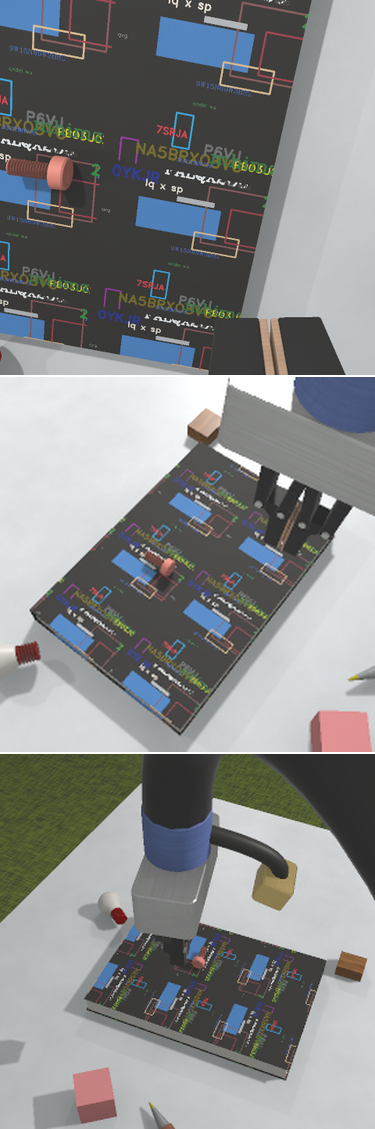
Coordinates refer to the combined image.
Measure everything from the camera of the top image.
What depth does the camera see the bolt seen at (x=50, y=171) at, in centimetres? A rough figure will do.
around 22 centimetres
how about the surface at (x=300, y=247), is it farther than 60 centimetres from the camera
nope
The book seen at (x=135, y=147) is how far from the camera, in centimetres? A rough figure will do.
around 23 centimetres
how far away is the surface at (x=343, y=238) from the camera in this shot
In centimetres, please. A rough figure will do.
around 25 centimetres
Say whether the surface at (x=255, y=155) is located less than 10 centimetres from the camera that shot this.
nope
